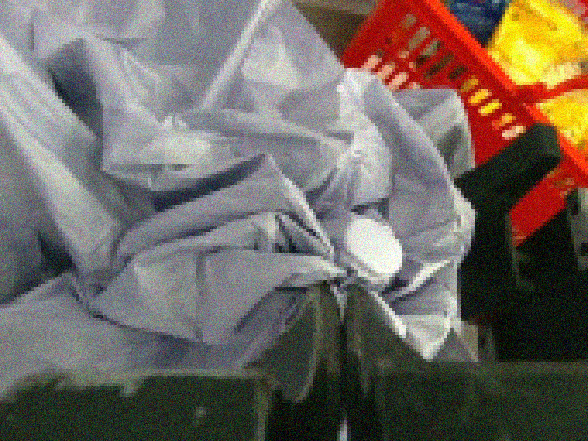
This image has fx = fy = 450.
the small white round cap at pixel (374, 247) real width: 2 centimeters
